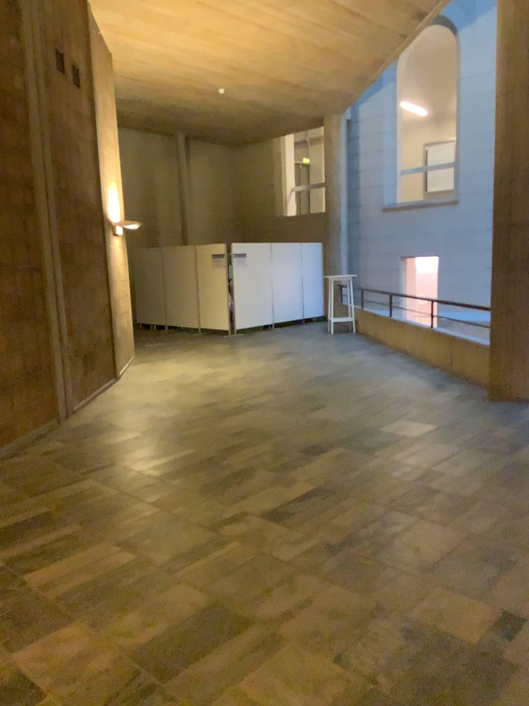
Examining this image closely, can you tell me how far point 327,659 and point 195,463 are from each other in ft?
7.88

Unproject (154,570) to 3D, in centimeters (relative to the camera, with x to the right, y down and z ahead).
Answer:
(-55, 113, 292)

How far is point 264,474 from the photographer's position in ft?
13.9

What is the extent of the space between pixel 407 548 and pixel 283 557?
654 millimetres

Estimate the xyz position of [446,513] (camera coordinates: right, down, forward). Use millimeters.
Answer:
(1085, 994, 3455)

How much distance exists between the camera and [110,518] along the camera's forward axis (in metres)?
3.55

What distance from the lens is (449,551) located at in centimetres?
301

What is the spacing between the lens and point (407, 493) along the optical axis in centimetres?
376

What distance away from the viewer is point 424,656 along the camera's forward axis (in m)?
2.25

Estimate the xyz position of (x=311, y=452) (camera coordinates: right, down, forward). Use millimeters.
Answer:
(383, 855, 4656)

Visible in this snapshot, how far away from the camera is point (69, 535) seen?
3.34 m

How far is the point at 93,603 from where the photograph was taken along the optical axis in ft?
8.71

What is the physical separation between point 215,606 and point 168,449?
232 cm

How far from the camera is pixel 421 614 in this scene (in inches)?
98.3

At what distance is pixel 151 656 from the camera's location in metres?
2.30

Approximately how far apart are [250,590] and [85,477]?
1.97 metres
